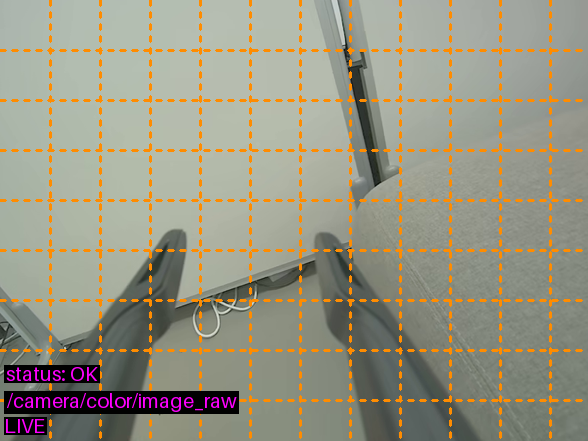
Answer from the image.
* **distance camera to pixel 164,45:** 59.1 cm
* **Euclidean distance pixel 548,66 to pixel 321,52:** 49.3 cm
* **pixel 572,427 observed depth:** 18.7 cm
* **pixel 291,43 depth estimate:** 63.2 cm
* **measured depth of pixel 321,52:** 64.8 cm
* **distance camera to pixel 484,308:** 26.6 cm
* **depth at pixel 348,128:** 72.7 cm
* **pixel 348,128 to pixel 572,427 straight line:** 62.5 cm
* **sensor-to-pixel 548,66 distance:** 73.4 cm
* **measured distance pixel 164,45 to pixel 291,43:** 24.3 cm
